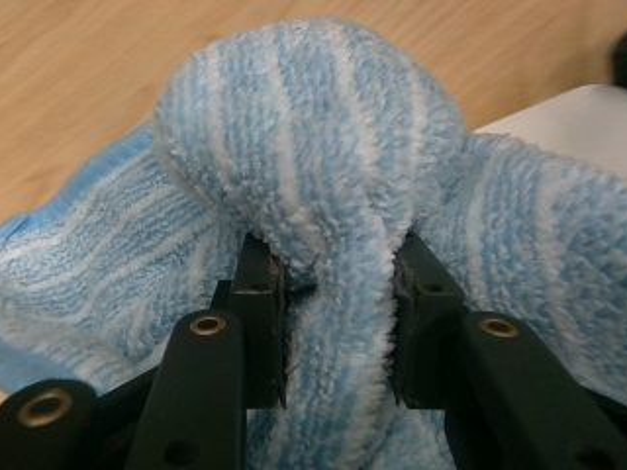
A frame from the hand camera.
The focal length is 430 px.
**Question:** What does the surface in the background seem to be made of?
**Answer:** It looks like wood, or something with a wood-grain finish.

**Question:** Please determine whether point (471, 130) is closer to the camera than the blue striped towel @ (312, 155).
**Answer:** Nope.

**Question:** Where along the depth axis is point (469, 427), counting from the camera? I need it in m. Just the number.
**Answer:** 0.068

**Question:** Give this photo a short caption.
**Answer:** Gripper pinching a striped cloth

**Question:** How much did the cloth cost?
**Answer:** Can't tell from the photo

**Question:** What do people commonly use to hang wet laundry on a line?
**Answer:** Clothespins

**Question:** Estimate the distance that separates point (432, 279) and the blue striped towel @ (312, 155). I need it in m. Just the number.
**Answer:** 0.034

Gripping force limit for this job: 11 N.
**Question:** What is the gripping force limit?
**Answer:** 11 N

